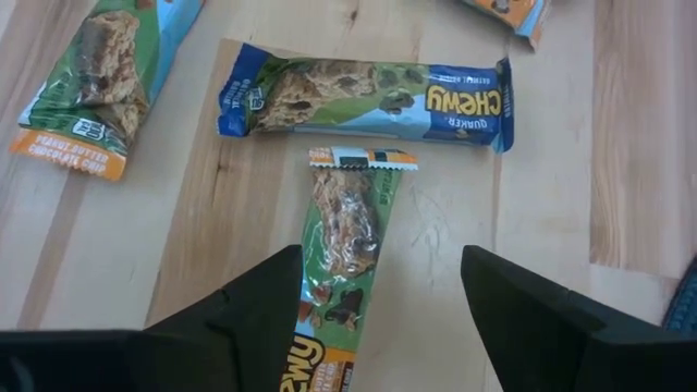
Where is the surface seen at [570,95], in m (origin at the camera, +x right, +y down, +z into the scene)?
(0.108, -0.051, 0.171)

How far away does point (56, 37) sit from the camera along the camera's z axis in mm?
152

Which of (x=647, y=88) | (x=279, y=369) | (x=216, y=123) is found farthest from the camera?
(x=647, y=88)

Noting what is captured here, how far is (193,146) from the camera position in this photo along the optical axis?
0.148 metres

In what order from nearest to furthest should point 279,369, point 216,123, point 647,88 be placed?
point 279,369 < point 216,123 < point 647,88

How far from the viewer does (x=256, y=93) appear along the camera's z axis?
14.0cm

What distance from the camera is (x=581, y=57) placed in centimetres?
17.6

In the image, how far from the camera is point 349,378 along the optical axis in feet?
0.401

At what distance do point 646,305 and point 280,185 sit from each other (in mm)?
167

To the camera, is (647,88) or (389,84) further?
(647,88)

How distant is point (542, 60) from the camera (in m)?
0.173

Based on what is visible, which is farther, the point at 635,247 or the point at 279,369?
the point at 635,247

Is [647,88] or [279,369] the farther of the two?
[647,88]

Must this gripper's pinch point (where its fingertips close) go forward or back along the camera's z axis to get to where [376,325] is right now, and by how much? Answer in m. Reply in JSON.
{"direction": "forward", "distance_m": 0.031}

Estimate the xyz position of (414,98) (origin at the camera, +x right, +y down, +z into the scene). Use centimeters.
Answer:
(2.7, -4.1, 14.4)

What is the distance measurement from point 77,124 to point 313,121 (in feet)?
0.290

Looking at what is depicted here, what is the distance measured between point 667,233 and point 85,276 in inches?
9.82

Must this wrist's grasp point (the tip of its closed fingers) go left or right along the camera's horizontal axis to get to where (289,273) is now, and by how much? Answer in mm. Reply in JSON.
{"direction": "left", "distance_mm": 26}

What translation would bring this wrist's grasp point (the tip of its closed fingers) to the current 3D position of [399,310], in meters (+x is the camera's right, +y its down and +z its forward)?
(0.010, 0.027, 0.033)

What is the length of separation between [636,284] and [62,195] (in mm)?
245

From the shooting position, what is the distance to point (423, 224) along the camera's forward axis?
151 mm

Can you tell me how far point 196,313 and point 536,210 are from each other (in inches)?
5.73

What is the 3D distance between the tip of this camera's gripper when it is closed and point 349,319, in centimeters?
3.0

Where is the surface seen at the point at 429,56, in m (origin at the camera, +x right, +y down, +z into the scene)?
(0.038, -0.068, 0.168)

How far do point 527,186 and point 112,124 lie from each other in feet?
0.571

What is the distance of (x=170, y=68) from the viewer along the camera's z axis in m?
0.153

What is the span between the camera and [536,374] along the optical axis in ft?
0.229
